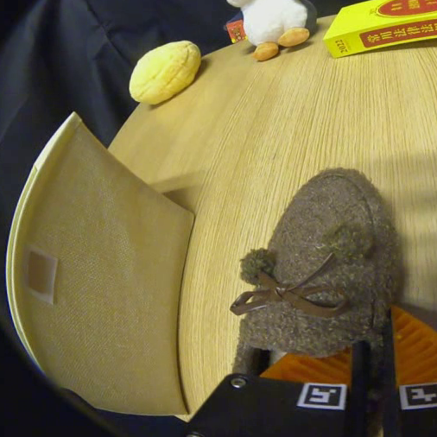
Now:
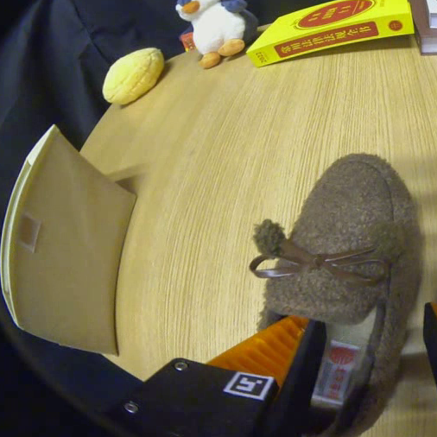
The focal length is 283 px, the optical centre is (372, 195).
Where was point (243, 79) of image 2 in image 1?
[321, 70]
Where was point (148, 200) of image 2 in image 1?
[217, 219]
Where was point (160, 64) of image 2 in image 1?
[197, 58]
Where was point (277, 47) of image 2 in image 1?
[363, 36]
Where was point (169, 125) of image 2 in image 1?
[228, 124]
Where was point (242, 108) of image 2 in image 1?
[335, 102]
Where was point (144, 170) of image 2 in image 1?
[201, 179]
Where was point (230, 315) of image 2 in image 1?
hidden
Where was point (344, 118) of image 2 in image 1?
out of view
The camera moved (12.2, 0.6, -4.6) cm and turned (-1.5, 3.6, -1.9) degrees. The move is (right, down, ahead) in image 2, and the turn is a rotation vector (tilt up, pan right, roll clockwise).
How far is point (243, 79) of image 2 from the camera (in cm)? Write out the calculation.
In image 1: (321, 70)
Lens distortion: too large to triangulate
Estimated depth ≈ 39.2 cm
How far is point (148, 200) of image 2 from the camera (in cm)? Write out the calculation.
In image 1: (217, 219)
Lens distortion: too large to triangulate
Estimated depth ≈ 28.6 cm
